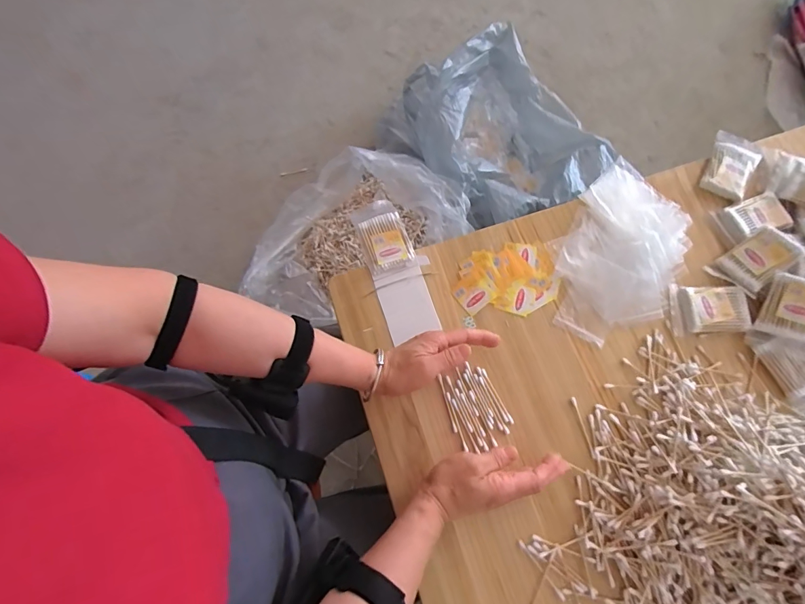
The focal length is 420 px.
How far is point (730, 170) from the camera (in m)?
0.53
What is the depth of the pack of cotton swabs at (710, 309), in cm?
48.6
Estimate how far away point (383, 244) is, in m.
0.52
